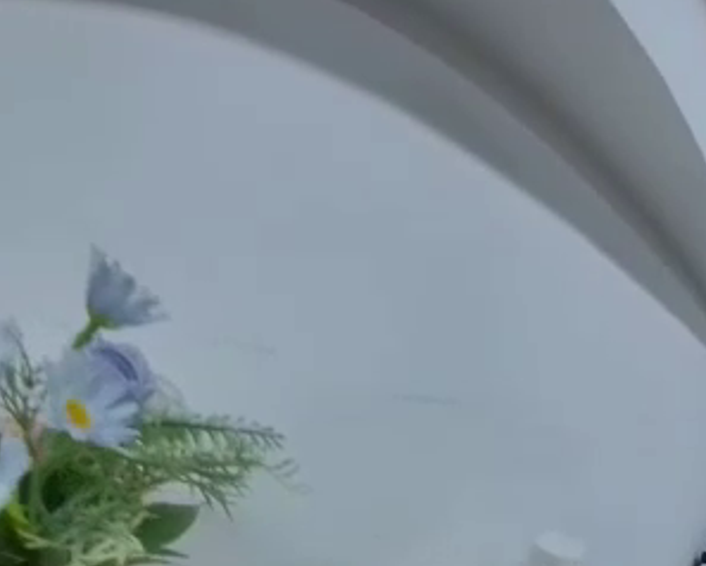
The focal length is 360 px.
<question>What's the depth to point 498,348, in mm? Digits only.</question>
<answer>397</answer>
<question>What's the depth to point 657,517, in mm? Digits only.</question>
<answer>588</answer>
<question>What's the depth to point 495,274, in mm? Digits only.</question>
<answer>410</answer>
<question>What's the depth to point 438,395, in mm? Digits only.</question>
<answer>351</answer>
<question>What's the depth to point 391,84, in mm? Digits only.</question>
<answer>378</answer>
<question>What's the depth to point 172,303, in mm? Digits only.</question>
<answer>269</answer>
